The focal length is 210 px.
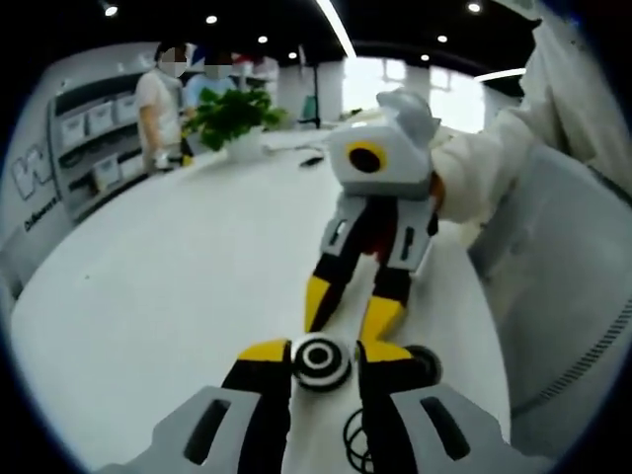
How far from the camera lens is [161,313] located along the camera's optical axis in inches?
6.48

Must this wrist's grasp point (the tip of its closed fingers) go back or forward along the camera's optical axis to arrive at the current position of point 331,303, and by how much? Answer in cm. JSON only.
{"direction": "forward", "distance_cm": 5.0}

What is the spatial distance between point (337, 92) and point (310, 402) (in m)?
5.297

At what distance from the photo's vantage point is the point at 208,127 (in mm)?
556

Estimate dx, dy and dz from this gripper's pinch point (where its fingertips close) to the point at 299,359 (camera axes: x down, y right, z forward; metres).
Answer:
(0.018, -0.017, 0.005)

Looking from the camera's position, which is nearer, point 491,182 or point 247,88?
point 491,182

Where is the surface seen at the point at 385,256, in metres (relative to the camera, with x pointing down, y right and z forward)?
(0.010, 0.048, 0.148)

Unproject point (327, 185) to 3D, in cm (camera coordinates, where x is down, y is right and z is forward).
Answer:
(-12.2, 1.5, 44.2)

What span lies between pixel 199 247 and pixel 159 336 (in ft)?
0.483

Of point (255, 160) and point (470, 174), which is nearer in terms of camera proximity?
point (470, 174)

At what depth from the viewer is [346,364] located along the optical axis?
121 millimetres

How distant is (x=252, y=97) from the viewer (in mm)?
562

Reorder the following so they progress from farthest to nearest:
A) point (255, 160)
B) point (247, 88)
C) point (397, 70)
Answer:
point (397, 70)
point (247, 88)
point (255, 160)

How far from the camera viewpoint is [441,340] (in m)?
0.143

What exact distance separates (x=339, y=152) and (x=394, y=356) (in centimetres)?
13.2

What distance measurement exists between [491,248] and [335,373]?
25.1 cm

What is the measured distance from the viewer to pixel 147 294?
18.3 cm

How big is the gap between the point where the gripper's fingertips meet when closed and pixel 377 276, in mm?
58

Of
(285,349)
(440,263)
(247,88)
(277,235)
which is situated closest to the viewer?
(285,349)

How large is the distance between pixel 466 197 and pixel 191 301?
317 mm

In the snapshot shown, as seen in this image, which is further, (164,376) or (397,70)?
(397,70)

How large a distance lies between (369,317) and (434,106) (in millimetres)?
5356

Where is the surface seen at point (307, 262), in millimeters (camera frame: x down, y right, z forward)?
(23, -14, 235)

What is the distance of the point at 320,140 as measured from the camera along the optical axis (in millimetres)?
1026

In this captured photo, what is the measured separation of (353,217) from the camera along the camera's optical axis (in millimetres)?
176

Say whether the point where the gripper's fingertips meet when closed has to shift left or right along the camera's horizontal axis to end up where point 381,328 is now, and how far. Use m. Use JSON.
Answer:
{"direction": "right", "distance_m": 0.037}

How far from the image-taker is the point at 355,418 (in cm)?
10.0
